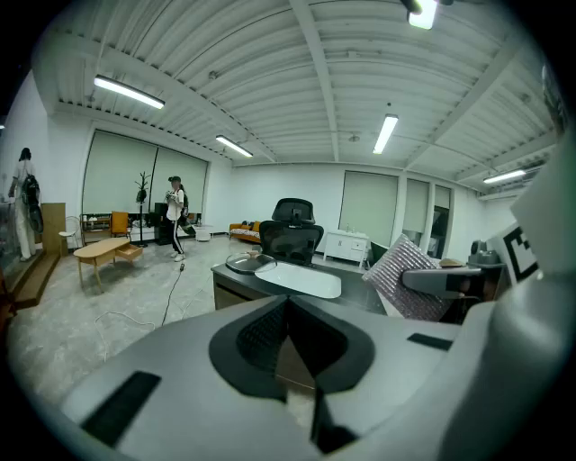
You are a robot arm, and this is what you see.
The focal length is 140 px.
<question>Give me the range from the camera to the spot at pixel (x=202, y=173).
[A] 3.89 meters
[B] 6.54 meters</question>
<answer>A</answer>
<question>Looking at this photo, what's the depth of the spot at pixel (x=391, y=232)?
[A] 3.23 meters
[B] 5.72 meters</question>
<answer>A</answer>
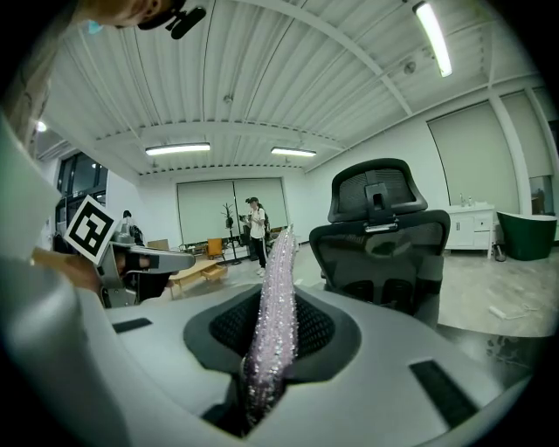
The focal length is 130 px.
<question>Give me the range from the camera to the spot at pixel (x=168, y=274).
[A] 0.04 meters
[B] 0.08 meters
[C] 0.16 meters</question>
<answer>C</answer>
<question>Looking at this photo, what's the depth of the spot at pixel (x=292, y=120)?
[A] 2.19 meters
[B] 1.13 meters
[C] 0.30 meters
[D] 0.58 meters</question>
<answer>A</answer>
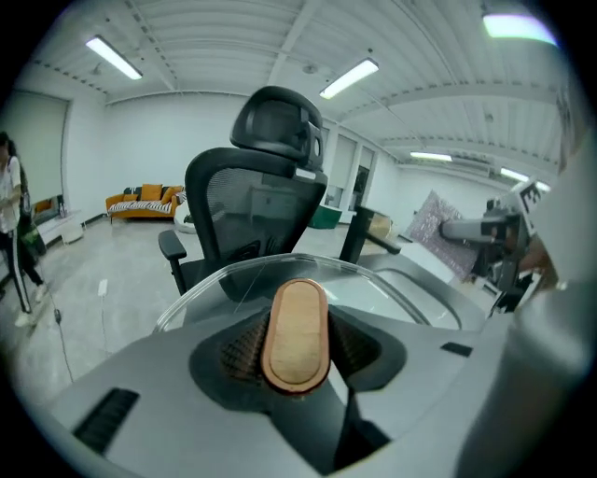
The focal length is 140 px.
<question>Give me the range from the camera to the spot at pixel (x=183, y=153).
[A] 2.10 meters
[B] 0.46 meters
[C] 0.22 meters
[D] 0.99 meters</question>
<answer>A</answer>
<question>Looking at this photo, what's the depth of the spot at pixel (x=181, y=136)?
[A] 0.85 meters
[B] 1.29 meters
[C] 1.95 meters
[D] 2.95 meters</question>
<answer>C</answer>
